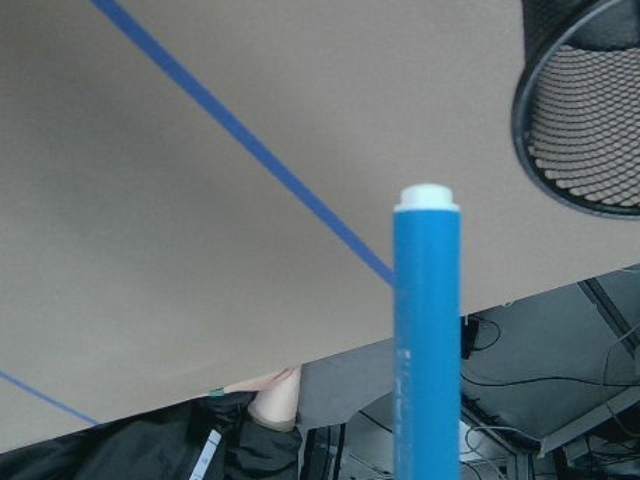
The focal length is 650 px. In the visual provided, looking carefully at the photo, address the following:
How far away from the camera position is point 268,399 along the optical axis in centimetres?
110.2

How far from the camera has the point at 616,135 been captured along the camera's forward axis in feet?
0.78

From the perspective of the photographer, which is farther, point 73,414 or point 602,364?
point 602,364

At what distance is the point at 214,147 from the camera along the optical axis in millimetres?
362

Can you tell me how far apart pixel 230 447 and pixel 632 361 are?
1.25m

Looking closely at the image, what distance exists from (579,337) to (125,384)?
145.6 centimetres

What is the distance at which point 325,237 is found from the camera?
0.40 metres

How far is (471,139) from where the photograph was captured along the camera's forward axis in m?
0.33

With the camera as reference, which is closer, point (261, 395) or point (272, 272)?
point (272, 272)

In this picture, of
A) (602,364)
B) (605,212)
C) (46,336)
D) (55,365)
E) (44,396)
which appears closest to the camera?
(605,212)

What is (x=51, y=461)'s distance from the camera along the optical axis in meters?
1.03

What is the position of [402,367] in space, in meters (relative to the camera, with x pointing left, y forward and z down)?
(-0.017, 0.128, 0.026)

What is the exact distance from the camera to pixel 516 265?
395 millimetres

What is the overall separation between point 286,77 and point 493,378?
182.9 centimetres

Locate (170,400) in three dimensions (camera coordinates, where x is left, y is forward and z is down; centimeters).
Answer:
(14.3, 62.4, 15.4)

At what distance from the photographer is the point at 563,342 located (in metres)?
1.77

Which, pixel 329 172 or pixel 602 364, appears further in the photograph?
pixel 602 364

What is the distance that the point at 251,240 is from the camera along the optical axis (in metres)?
0.42

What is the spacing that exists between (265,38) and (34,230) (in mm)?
233

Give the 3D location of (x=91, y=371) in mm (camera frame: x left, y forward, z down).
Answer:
(206, 597, 119)

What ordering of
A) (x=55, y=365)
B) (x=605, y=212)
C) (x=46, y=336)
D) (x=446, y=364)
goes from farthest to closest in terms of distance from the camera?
1. (x=55, y=365)
2. (x=46, y=336)
3. (x=605, y=212)
4. (x=446, y=364)

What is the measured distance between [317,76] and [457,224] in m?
0.20

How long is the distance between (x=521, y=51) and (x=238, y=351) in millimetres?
338
